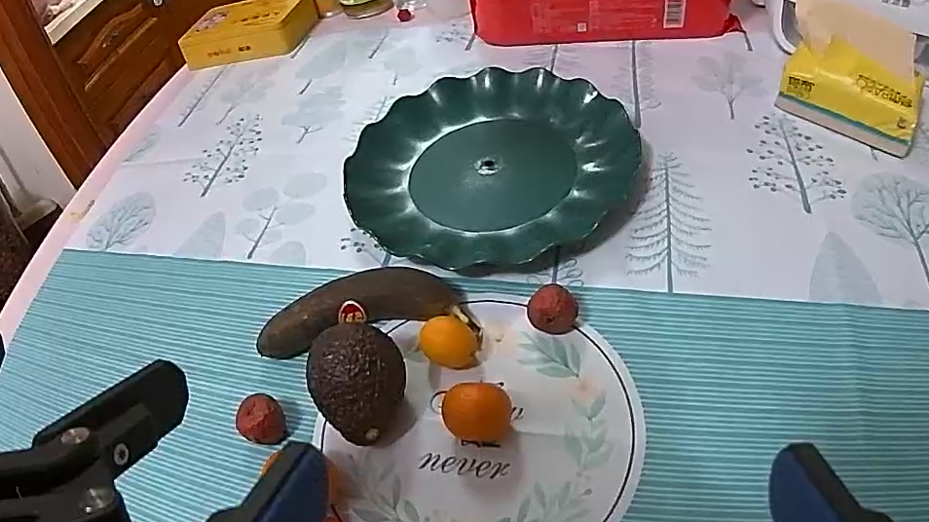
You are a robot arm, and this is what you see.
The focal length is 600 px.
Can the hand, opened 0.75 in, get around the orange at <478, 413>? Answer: No.
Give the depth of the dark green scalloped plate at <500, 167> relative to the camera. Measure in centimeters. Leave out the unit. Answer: 48.7
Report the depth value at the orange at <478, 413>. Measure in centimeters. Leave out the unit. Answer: 32.4
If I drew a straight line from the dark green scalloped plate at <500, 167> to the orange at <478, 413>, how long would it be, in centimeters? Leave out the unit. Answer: 23.4
